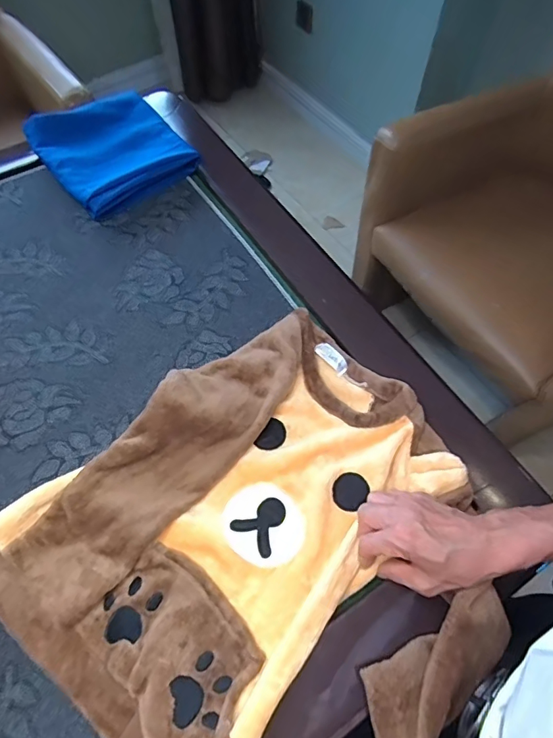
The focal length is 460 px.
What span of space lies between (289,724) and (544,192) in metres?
1.209

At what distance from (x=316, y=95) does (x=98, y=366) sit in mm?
1510

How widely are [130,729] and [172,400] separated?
0.932ft

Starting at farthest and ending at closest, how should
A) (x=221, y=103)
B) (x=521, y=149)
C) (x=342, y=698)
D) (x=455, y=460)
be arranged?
(x=221, y=103), (x=521, y=149), (x=455, y=460), (x=342, y=698)

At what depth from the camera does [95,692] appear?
1.333 feet

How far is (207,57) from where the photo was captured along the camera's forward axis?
1.622 metres

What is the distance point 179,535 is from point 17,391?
0.888 feet

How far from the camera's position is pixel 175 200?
2.285 feet

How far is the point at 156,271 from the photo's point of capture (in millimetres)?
641

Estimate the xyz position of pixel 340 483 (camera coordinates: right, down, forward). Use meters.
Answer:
(0.068, 0.123, 0.490)

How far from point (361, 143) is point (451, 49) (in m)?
0.603

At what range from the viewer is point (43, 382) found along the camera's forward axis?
0.561 m

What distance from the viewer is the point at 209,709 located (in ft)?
1.297

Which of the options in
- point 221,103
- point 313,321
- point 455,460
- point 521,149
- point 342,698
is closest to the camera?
point 342,698

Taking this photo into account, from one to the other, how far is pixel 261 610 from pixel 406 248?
89.6cm

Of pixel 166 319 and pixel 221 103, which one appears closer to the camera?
pixel 166 319

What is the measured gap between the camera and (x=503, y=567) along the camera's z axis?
1.237 feet

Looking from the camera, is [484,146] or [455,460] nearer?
[455,460]

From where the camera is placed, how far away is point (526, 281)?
4.269ft

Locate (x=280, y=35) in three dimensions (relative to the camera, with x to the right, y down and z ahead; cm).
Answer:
(1.2, -109.6, 151.1)

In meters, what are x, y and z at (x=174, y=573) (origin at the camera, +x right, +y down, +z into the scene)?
(-0.100, 0.201, 0.450)

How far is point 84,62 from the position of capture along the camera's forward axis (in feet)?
5.477

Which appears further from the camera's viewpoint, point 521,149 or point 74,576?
point 521,149
